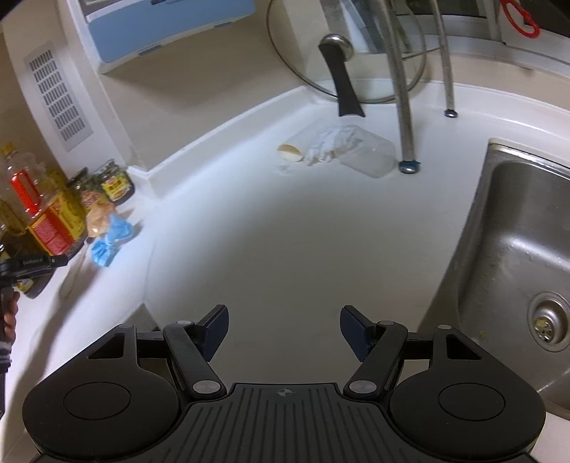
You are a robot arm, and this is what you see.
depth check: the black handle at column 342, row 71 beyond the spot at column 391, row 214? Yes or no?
yes
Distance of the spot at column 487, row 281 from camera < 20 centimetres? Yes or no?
no
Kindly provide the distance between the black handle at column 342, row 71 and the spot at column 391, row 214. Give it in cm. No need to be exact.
33 centimetres
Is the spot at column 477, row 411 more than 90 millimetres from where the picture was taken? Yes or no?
no
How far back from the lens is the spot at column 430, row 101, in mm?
430 millimetres
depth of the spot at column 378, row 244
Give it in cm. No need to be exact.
23 centimetres
